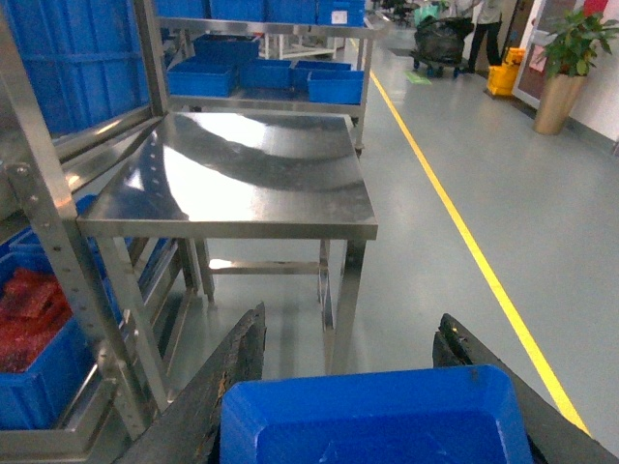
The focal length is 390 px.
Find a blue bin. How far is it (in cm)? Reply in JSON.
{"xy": [372, 420], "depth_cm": 5.7}
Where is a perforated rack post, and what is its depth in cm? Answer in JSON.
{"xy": [58, 243], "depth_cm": 66.7}
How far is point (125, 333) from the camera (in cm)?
90.5
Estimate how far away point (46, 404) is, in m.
0.80
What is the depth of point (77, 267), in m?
0.70
